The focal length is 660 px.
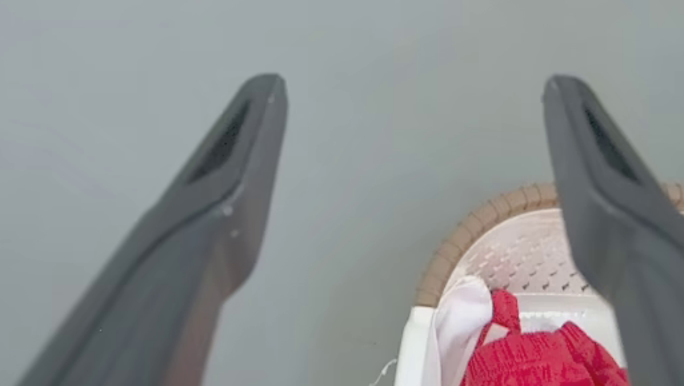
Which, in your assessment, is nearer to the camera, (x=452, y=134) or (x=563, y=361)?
(x=563, y=361)

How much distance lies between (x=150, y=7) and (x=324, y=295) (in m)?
0.232

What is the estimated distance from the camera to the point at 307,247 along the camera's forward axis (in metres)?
0.413

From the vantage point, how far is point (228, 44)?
449 mm

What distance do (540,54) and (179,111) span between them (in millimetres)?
256

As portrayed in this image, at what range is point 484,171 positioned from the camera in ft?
1.413

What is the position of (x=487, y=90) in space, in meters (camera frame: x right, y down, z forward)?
(0.102, -0.071, 0.447)

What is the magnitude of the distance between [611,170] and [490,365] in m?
0.237

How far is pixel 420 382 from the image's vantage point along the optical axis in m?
0.246

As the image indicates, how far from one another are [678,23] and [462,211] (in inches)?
9.23

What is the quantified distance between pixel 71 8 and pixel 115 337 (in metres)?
0.437

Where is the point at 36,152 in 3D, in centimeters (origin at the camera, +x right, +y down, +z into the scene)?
(-18.9, -2.6, 42.1)

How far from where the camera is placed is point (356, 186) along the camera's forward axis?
0.425 metres

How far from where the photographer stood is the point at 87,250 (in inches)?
16.00

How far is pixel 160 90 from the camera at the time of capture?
436 mm

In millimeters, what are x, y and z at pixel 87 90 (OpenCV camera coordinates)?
(-166, -68, 434)

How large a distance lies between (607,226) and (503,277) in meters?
0.282

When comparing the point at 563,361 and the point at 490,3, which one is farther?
the point at 490,3

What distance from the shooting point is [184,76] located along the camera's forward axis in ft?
1.444

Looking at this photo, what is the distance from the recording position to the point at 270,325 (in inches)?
15.73
